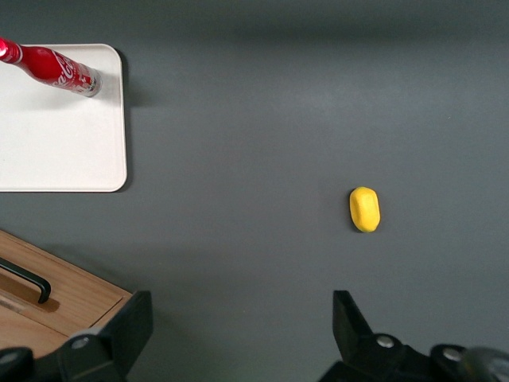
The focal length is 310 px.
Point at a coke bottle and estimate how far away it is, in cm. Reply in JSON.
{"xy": [48, 67], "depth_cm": 43.7}
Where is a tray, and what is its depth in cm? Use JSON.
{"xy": [62, 137], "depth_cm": 56.8}
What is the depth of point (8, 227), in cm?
58.9
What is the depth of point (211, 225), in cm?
58.2
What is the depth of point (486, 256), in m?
0.581
